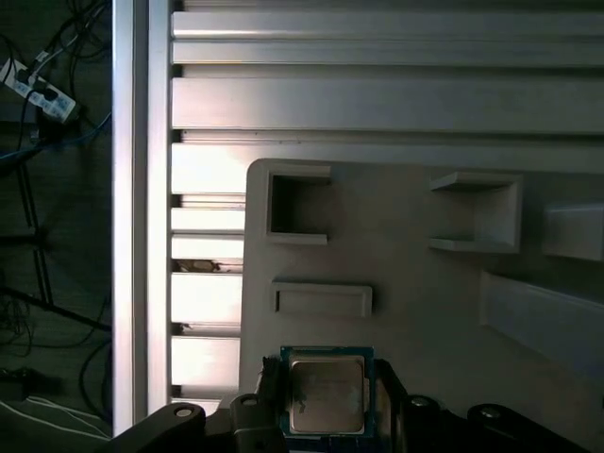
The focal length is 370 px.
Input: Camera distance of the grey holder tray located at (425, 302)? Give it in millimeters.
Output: 220 millimeters.
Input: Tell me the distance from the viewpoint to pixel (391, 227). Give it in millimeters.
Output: 219 millimeters.
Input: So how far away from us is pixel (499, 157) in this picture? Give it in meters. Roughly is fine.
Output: 0.22 meters.
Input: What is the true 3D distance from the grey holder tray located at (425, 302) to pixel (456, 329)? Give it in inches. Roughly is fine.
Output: 1 inch.
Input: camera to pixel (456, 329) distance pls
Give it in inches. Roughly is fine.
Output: 9 inches.
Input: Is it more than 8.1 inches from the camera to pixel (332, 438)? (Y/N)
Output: N.
